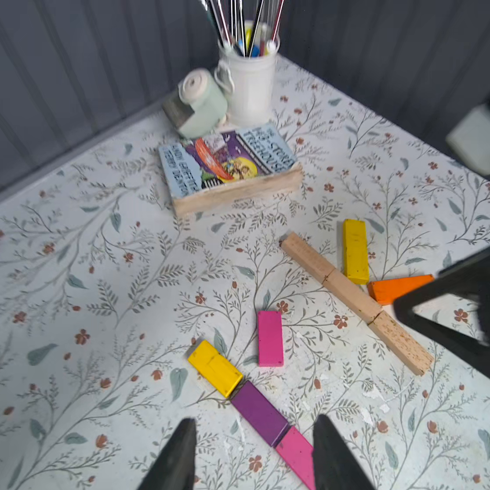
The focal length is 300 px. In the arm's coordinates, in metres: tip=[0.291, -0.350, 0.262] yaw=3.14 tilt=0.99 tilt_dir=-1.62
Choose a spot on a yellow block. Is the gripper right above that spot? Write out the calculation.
Yellow block: at (215, 368)
Where the gripper would land: (238, 439)
Gap right in the image ≈ -0.026 m
Gap up in the image ≈ 0.065 m
Image right, in the arm's axes = (cos(yaw), sin(yaw)) = (cos(3.14), sin(3.14)) = (-1.000, 0.002)
Image up, in the arm's axes = (-sin(yaw), cos(yaw)) = (-0.002, -1.000)
Move = gap right × image right + gap up × image up = -0.026 × (-1.000, 0.002) + 0.065 × (-0.002, -1.000) = (0.026, -0.065) m
Target = tip + move = (0.291, -0.350) + (0.026, -0.065) = (0.317, -0.415) m
Length of the move = √(0.026² + (-0.065)²) = 0.070 m
Lined up (within 0.02 m)? 0.070 ≥ 0.02, so no
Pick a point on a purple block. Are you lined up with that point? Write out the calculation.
Purple block: at (259, 412)
Where the gripper would land: (238, 439)
Gap right in the image ≈ 0.022 m
Gap up in the image ≈ 0.023 m
Image right, in the arm's axes = (cos(yaw), sin(yaw)) = (cos(3.14), sin(3.14)) = (-1.000, 0.002)
Image up, in the arm's axes = (-sin(yaw), cos(yaw)) = (-0.002, -1.000)
Move = gap right × image right + gap up × image up = 0.022 × (-1.000, 0.002) + 0.023 × (-0.002, -1.000) = (-0.022, -0.023) m
Target = tip + move = (0.291, -0.350) + (-0.022, -0.023) = (0.269, -0.373) m
Length of the move = √((-0.022)² + (-0.023)²) = 0.032 m
Lined up (within 0.02 m)? 0.032 ≥ 0.02, so no
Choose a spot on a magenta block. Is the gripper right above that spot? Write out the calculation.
Magenta block: at (271, 352)
Where the gripper would land: (238, 439)
Gap right in the image ≈ 0.037 m
Gap up in the image ≈ 0.082 m
Image right, in the arm's axes = (cos(yaw), sin(yaw)) = (cos(3.14), sin(3.14)) = (-1.000, 0.002)
Image up, in the arm's axes = (-sin(yaw), cos(yaw)) = (-0.002, -1.000)
Move = gap right × image right + gap up × image up = 0.037 × (-1.000, 0.002) + 0.082 × (-0.002, -1.000) = (-0.037, -0.082) m
Target = tip + move = (0.291, -0.350) + (-0.037, -0.082) = (0.254, -0.432) m
Length of the move = √((-0.037)² + (-0.082)²) = 0.090 m
Lined up (within 0.02 m)? 0.090 ≥ 0.02, so no
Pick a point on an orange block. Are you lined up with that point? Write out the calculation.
Orange block: at (386, 290)
Where the gripper would land: (238, 439)
Gap right in the image ≈ 0.190 m
Gap up in the image ≈ 0.158 m
Image right, in the arm's axes = (cos(yaw), sin(yaw)) = (cos(3.14), sin(3.14)) = (-1.000, 0.002)
Image up, in the arm's axes = (-sin(yaw), cos(yaw)) = (-0.002, -1.000)
Move = gap right × image right + gap up × image up = 0.190 × (-1.000, 0.002) + 0.158 × (-0.002, -1.000) = (-0.190, -0.158) m
Target = tip + move = (0.291, -0.350) + (-0.190, -0.158) = (0.101, -0.508) m
Length of the move = √((-0.190)² + (-0.158)²) = 0.247 m
Lined up (within 0.02 m)? 0.247 ≥ 0.02, so no
